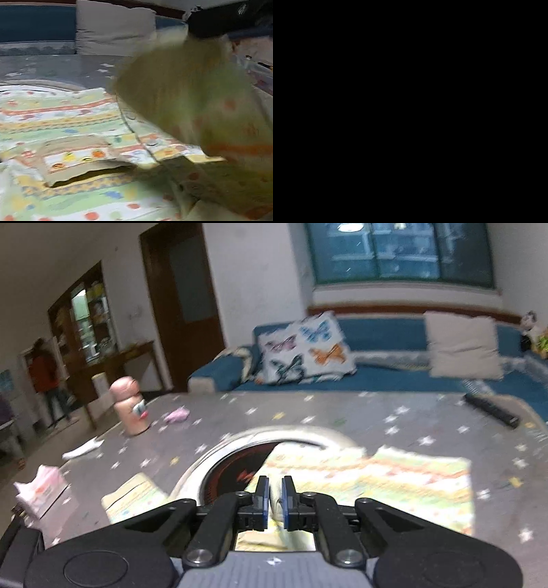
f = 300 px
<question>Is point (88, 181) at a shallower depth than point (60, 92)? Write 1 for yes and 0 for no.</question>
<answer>1</answer>
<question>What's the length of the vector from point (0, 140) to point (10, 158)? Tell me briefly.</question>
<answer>Point (10, 158) lies at a distance from point (0, 140) of about 4 centimetres.</answer>
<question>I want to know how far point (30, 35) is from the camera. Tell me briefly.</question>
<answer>Point (30, 35) has a depth from the camera of 181 centimetres.</answer>
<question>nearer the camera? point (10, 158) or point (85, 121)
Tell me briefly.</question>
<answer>Between point (10, 158) and point (85, 121), the one closer to the camera is point (10, 158).</answer>
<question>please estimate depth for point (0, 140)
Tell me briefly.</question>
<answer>From the lens, point (0, 140) is about 28 centimetres away.</answer>
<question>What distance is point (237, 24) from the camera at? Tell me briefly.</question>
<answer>The camera is separated from point (237, 24) by 15 centimetres.</answer>
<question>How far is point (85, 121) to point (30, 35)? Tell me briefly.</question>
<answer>The straight-line distance between point (85, 121) and point (30, 35) is 167 centimetres.</answer>
